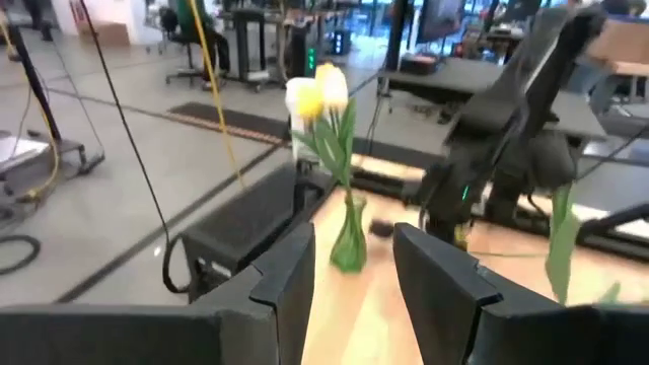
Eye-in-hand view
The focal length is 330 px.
estimated depth of the spot at pixel column 609, row 64: 5.9 ft
nearer the camera, the spot at pixel column 363, row 268 or the spot at pixel column 82, row 301: the spot at pixel column 363, row 268
direct distance the spot at pixel column 258, row 140–the spot at pixel column 262, row 111: 2.6 ft
